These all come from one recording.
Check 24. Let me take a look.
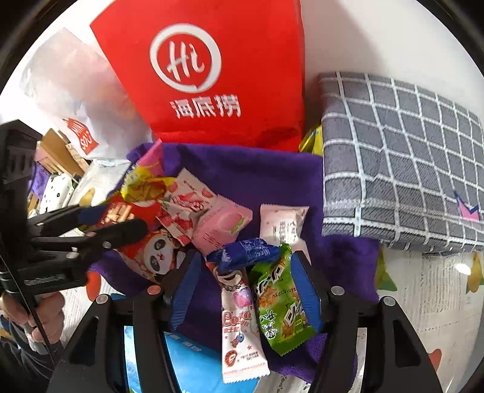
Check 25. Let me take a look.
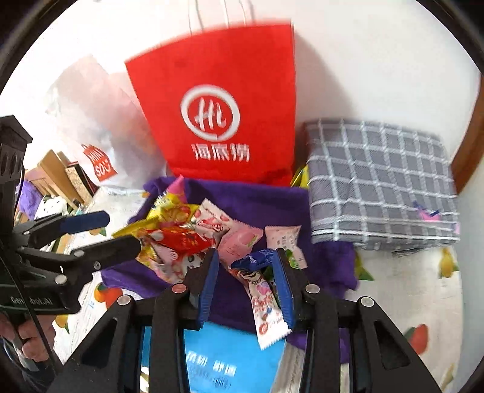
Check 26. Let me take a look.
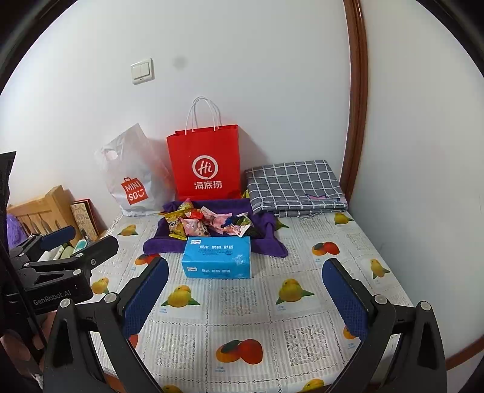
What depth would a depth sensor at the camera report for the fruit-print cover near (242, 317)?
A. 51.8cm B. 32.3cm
B. 32.3cm
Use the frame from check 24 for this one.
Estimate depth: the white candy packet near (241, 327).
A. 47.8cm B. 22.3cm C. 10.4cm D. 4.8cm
C. 10.4cm
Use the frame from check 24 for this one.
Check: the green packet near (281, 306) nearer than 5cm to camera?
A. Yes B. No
B. No
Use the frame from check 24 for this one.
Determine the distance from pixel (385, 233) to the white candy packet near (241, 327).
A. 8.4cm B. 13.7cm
B. 13.7cm
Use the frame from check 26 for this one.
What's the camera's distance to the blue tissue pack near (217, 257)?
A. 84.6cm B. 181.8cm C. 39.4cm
C. 39.4cm
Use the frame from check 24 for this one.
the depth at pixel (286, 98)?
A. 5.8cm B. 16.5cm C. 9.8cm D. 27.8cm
B. 16.5cm
